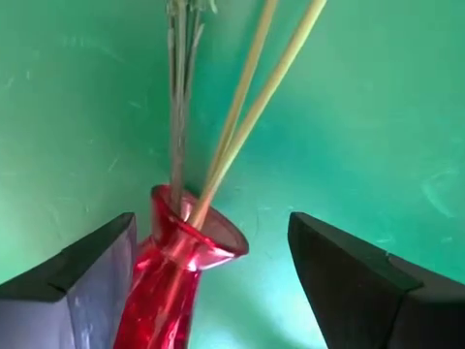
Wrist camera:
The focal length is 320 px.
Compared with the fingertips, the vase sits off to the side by 1.2 cm to the left.
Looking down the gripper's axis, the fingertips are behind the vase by 1.6 cm.
